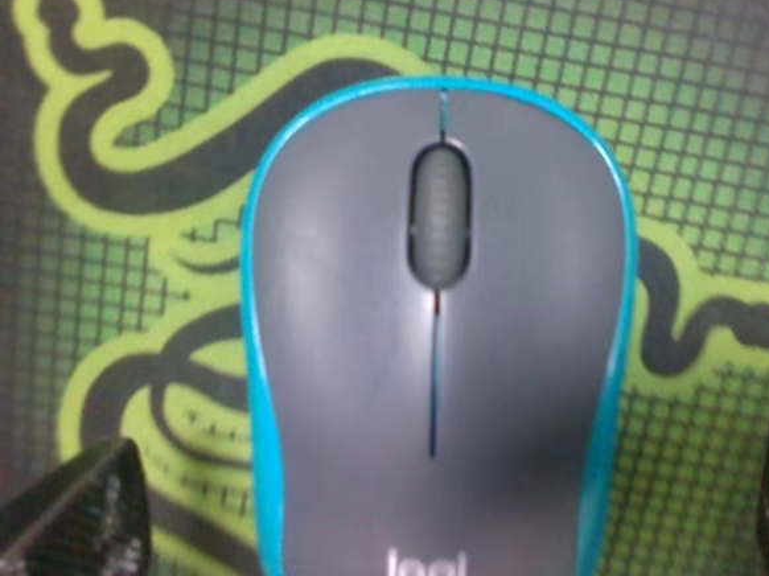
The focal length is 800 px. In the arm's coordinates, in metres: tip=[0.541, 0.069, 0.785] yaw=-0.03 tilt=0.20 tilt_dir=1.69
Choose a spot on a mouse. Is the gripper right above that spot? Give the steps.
Mouse: pixel (439, 258)
Spot straight below the gripper: (442, 460)
Error right in the picture ≈ -0.001 m
Error up in the picture ≈ 0.033 m
Picture right, in the arm's axes = (cos(yaw), sin(yaw)) = (cos(-0.03), sin(-0.03)) = (1.000, -0.030)
Picture up, in the arm's axes = (-sin(yaw), cos(yaw)) = (0.030, 1.000)
Move = error right × picture right + error up × picture up = -0.001 × (1.000, -0.030) + 0.033 × (0.030, 1.000) = (0.000, 0.033) m
Goal = tip + move = (0.541, 0.069) + (0.000, 0.033) = (0.541, 0.102) m
Distance to move = √(0.000² + 0.033²) = 0.033 m
Lined up (within 0.02 m)? 0.033 ≥ 0.02, so no
